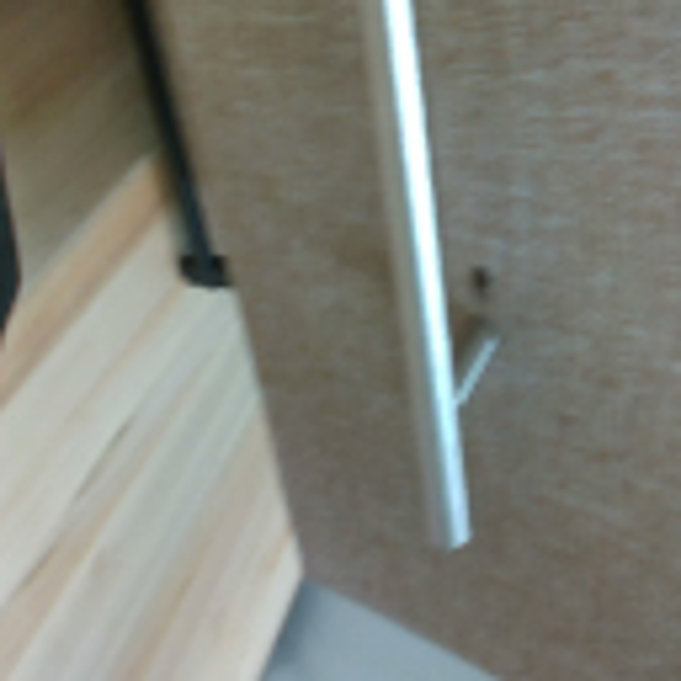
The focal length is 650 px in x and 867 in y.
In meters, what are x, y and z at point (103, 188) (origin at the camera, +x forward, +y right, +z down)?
(0.472, -0.169, -0.080)

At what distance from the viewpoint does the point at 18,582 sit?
424 mm

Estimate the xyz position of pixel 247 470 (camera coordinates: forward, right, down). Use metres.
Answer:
(0.646, -0.092, 0.097)

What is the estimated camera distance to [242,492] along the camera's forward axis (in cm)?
64.0

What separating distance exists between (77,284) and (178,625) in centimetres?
24.1

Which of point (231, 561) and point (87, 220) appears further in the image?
point (231, 561)

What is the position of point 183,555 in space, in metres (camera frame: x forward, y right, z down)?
(0.566, -0.135, 0.140)

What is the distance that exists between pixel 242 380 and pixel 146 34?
256 millimetres

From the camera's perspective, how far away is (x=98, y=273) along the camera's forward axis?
1.542 ft

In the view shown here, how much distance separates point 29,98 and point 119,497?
0.221 m

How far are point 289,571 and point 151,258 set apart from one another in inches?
13.13

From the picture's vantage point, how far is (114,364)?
48.7 centimetres

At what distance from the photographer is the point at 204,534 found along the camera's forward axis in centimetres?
59.1

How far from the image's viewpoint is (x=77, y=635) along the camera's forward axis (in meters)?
0.468

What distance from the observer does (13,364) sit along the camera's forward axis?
1.355ft

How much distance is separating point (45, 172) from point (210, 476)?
0.250 metres

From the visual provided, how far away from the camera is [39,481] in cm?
43.4

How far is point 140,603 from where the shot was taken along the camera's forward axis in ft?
1.719

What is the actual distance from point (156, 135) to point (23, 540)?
0.791 feet
